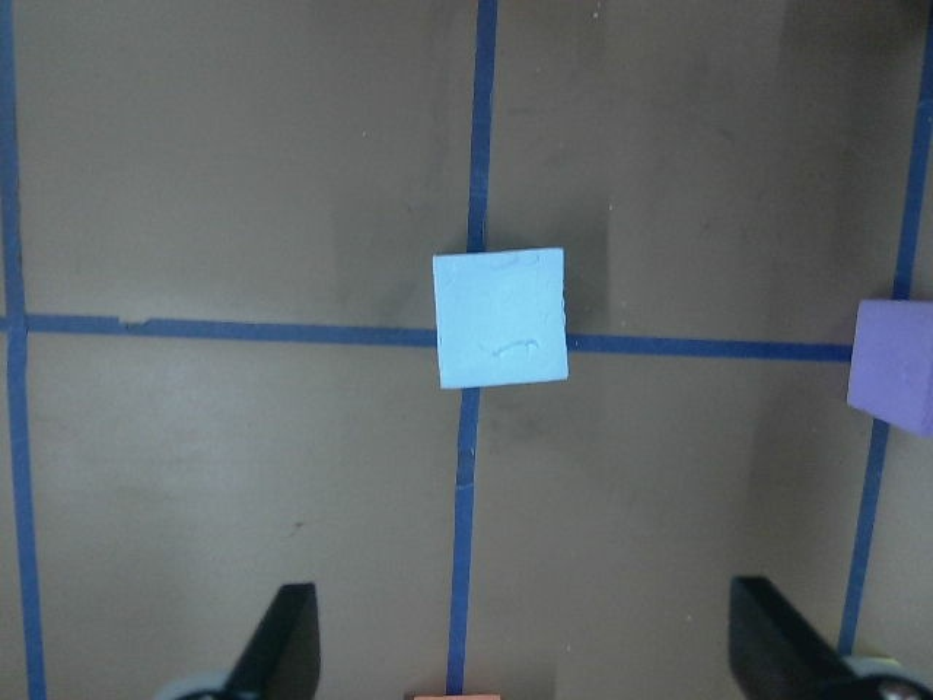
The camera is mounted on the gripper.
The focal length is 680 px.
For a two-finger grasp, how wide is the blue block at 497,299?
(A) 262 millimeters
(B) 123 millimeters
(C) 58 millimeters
C
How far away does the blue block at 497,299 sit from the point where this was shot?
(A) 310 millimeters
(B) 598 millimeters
A
